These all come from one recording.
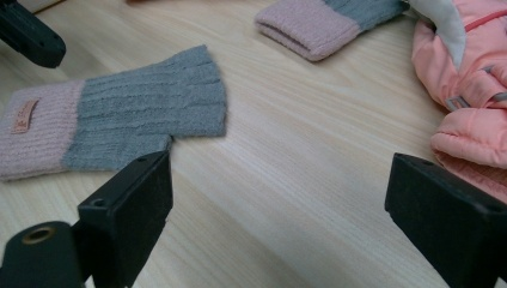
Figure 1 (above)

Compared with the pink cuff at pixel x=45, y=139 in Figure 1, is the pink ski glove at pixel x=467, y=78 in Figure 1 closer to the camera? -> yes
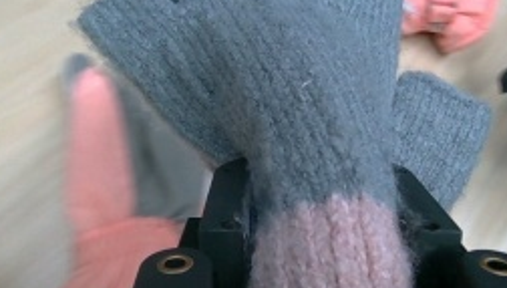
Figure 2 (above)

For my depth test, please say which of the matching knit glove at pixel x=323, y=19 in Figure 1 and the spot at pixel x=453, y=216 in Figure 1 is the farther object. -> the matching knit glove at pixel x=323, y=19 in Figure 1
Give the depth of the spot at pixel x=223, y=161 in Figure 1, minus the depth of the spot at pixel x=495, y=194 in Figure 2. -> -18.5 cm
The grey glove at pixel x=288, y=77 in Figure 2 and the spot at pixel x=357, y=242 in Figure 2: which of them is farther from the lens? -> the grey glove at pixel x=288, y=77 in Figure 2
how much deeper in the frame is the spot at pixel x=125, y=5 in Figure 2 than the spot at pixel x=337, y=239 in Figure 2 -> about 4.4 cm
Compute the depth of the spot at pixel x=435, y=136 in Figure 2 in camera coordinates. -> about 10.3 cm
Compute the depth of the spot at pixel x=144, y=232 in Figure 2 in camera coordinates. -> about 28.3 cm
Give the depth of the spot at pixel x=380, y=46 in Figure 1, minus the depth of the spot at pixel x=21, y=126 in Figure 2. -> -10.0 cm
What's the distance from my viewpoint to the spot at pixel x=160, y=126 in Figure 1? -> about 18.0 cm
